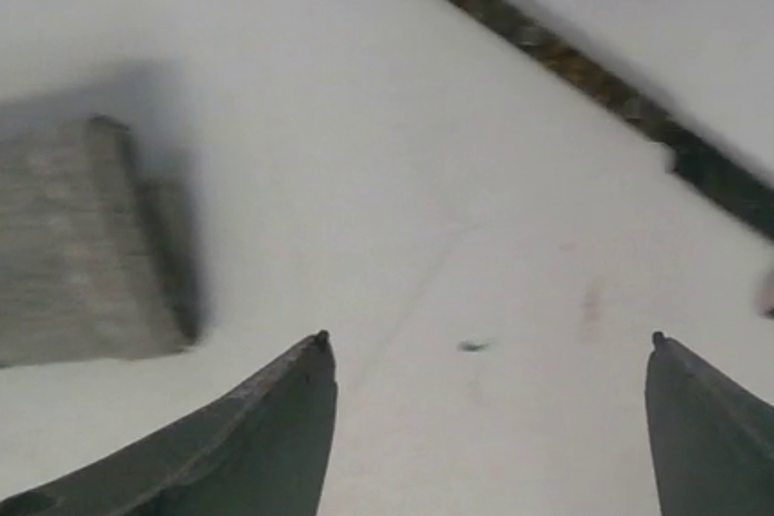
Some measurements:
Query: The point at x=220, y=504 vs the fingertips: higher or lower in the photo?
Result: The point at x=220, y=504 is lower in the photo.
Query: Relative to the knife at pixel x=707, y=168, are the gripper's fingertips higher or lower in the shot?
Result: In the shot, the gripper's fingertips appear lower than the knife at pixel x=707, y=168.
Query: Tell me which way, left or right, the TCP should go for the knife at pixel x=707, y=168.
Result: It's right for the knife at pixel x=707, y=168.
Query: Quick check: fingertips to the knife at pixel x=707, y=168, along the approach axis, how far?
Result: Estimated 11.6 centimeters.
